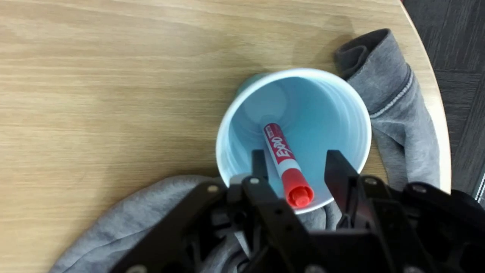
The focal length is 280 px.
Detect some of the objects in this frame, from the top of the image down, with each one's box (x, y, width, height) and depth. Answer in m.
gray cloth: [49, 29, 390, 244]; 0.238 m
light blue cup: [216, 68, 155, 146]; 0.236 m
red Expo marker: [263, 123, 51, 85]; 0.180 m

